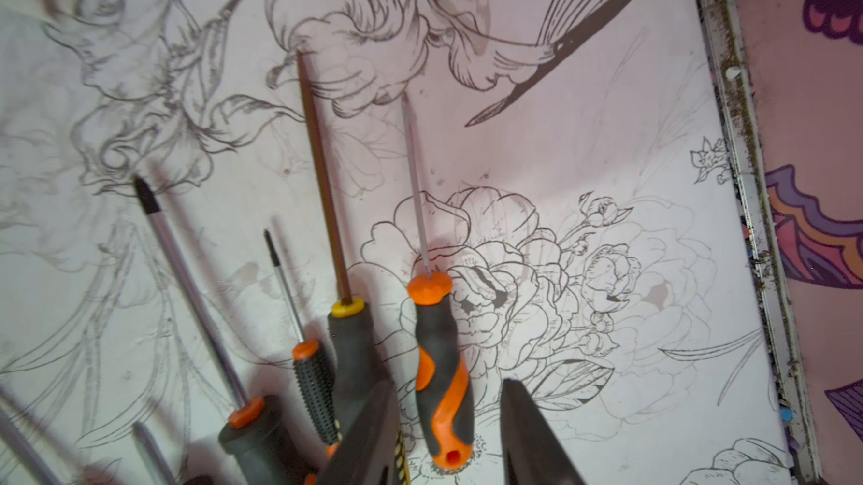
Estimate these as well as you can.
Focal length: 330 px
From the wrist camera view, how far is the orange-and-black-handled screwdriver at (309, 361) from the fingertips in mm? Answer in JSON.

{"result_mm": 78}

